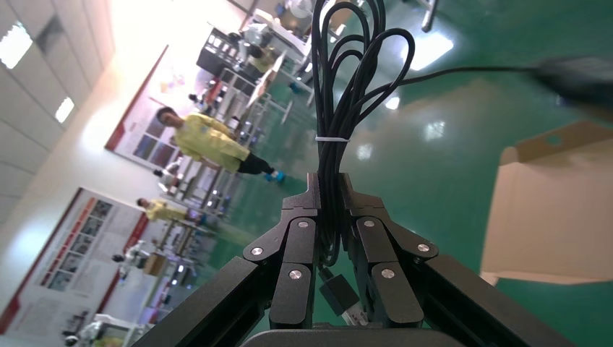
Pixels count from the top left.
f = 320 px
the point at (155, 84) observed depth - 5.46 metres
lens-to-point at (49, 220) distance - 4.93 metres
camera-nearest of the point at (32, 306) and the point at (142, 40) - the point at (32, 306)
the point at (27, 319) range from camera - 4.66 metres
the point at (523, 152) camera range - 0.58 metres
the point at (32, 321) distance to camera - 4.67 metres
